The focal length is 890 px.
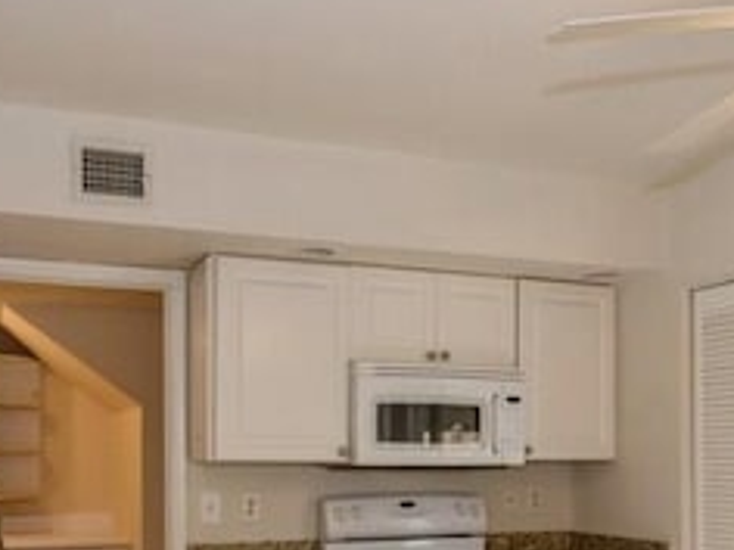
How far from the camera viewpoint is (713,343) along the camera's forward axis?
3.56m

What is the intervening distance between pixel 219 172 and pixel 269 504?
4.61ft

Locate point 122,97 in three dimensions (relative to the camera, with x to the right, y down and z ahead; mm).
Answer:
(-748, -518, 2777)

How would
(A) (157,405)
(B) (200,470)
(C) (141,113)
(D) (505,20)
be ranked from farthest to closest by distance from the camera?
(A) (157,405)
(B) (200,470)
(C) (141,113)
(D) (505,20)

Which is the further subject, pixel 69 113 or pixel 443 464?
pixel 443 464

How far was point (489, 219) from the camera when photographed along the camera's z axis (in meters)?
3.50

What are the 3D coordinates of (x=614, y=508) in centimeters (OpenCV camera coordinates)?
(108, 104, 390)

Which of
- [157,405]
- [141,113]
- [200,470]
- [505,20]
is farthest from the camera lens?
[157,405]

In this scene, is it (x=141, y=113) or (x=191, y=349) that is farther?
(x=191, y=349)

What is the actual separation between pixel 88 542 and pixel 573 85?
11.0 feet

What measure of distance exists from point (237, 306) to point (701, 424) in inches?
73.1

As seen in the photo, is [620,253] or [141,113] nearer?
[141,113]

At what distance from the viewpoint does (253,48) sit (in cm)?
252

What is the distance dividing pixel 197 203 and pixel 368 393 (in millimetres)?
965

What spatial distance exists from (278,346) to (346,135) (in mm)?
803

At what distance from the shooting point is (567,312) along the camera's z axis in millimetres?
3912

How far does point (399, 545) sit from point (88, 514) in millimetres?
2363

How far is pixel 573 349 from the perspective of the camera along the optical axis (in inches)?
153

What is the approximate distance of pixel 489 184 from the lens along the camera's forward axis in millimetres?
3526

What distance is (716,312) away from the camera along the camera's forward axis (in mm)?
3568

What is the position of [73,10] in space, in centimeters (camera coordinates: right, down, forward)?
(-73, -63, 228)

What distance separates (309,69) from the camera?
267cm

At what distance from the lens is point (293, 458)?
3.30 metres
